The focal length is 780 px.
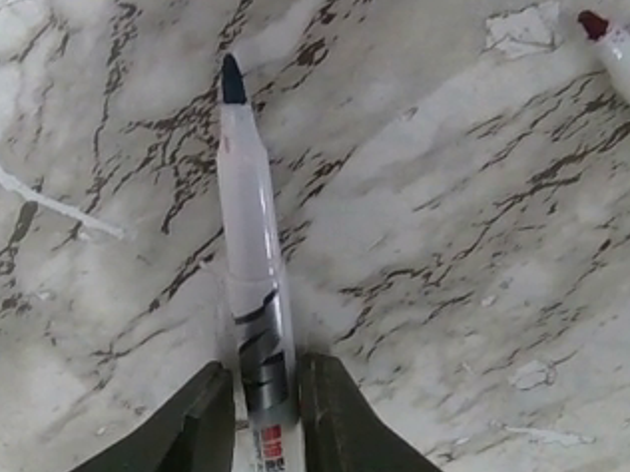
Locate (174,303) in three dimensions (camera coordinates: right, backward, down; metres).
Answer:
(-0.025, -0.140, 0.012)

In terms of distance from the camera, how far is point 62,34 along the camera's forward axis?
115mm

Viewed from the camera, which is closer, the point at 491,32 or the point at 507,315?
the point at 491,32

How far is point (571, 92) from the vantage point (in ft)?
0.406

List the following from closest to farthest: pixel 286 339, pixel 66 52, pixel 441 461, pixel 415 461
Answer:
pixel 415 461 < pixel 66 52 < pixel 286 339 < pixel 441 461

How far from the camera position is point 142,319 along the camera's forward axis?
0.141 m

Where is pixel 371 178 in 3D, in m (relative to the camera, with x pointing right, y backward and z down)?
(0.009, -0.129, -0.009)

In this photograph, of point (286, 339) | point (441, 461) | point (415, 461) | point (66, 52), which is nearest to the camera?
point (415, 461)

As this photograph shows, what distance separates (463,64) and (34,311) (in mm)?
85

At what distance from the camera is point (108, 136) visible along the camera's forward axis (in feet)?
0.405

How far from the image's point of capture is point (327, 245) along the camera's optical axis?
0.445 feet

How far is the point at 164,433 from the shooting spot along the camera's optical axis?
3.96 inches

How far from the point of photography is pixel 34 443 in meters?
0.155

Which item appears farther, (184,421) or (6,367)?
(6,367)

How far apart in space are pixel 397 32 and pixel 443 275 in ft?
0.147

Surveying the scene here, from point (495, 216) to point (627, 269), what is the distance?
28 millimetres

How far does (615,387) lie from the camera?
156 millimetres

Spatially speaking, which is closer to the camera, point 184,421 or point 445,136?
point 184,421

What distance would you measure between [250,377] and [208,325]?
0.040 feet

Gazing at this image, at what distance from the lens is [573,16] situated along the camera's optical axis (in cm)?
11.8

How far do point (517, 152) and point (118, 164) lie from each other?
65 mm

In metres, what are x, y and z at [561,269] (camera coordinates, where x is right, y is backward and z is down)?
(0.044, -0.141, 0.006)

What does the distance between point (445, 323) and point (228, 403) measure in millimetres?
43
